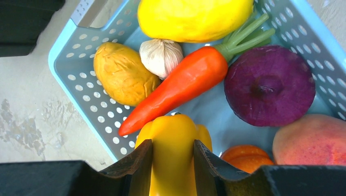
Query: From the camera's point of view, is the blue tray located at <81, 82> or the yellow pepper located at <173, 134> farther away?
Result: The blue tray is farther.
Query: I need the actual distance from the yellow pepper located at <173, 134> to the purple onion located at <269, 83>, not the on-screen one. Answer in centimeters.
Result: roughly 8.7 cm
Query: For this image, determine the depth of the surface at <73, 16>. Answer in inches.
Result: The surface at <73, 16> sits about 6.5 in away.
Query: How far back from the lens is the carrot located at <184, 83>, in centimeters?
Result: Somewhere near 17.3 cm.
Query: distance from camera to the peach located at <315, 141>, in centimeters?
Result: Roughly 13.4 cm.
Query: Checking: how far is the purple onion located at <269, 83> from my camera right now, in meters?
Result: Roughly 0.142 m from the viewpoint.
